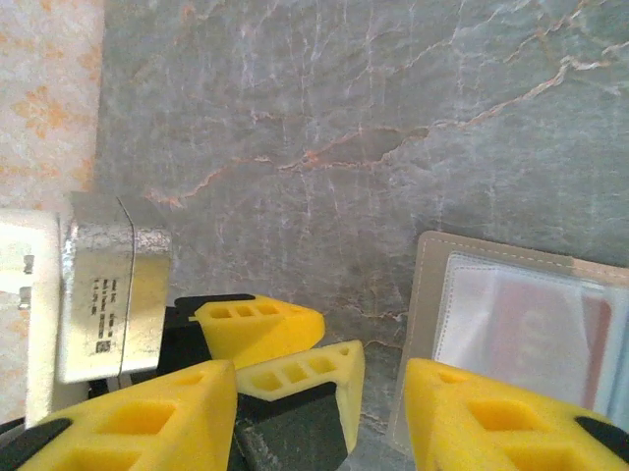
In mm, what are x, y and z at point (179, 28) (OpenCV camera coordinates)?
(-111, -163, 305)

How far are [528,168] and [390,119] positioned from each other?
0.216ft

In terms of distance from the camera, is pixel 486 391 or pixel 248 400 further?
pixel 248 400

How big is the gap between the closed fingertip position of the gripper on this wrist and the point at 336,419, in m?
0.049

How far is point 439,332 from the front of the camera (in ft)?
0.561

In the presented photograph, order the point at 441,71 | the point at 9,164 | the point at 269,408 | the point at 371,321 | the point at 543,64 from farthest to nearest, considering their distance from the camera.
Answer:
the point at 9,164 > the point at 371,321 > the point at 441,71 > the point at 543,64 > the point at 269,408

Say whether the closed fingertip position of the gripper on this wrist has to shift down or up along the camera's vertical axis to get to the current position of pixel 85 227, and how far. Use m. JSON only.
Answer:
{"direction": "up", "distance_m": 0.036}

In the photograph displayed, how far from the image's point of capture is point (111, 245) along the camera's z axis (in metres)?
0.092

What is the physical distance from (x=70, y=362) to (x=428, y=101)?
161mm

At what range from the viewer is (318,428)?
0.128 metres

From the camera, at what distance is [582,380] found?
0.445ft

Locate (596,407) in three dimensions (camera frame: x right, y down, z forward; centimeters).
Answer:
(9.7, 6.1, 13.3)

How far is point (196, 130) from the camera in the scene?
29.4 cm

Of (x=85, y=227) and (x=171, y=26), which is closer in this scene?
(x=85, y=227)

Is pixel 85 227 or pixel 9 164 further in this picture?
pixel 9 164

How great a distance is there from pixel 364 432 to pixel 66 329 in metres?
0.161

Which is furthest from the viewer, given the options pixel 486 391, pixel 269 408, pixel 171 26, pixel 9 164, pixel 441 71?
pixel 9 164

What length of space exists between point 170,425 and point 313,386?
0.244 ft

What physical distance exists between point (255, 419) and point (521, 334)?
0.105 metres

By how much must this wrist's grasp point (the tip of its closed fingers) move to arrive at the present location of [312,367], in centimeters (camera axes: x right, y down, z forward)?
(-0.3, 1.6, 5.1)

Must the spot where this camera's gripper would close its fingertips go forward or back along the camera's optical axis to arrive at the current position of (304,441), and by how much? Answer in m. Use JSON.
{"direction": "forward", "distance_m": 0.031}

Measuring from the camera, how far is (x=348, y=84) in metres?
0.198

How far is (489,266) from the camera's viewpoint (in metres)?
0.155

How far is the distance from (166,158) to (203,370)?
0.282m

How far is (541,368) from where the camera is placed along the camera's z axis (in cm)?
14.4

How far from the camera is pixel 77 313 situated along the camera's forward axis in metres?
0.092

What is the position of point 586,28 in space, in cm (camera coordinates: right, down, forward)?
(9.2, -7.0, 13.1)
